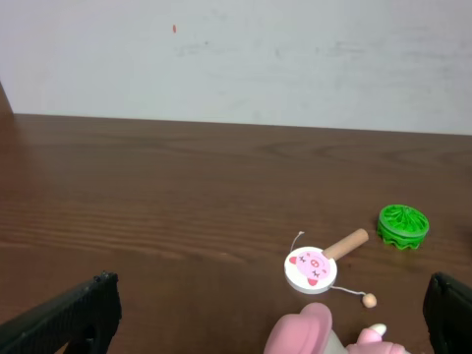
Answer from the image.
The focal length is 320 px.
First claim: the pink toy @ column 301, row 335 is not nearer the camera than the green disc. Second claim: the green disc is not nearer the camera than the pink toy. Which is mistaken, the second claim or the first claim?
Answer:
the first claim
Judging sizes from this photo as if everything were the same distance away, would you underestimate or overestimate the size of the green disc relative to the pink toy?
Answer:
underestimate
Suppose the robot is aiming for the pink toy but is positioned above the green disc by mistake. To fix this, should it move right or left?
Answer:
left
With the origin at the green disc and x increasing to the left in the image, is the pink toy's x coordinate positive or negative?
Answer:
positive
